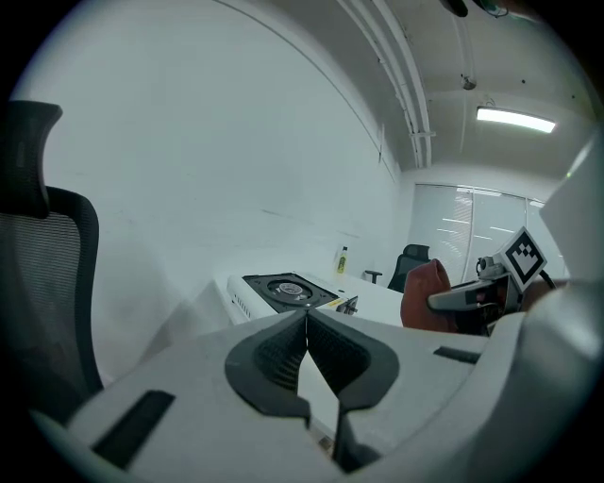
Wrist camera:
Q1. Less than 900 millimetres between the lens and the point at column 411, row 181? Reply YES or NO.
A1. NO.

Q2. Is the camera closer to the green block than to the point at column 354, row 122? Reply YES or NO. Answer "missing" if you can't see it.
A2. missing

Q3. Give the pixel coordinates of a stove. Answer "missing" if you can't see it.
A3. column 286, row 289

